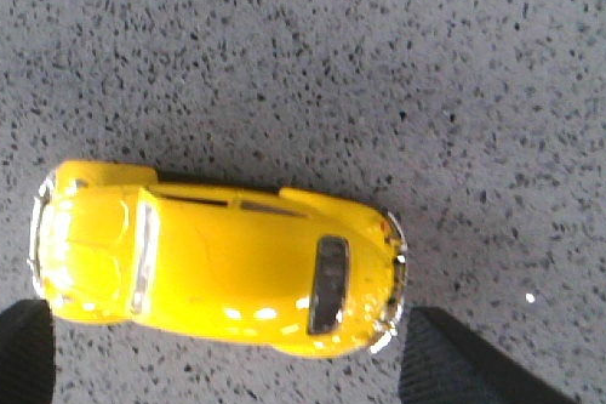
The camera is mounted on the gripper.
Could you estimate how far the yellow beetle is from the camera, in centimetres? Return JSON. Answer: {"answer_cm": 16.2}
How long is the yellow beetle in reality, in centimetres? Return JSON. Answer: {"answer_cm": 11.2}
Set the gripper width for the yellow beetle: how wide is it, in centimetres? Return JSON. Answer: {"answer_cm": 4.3}
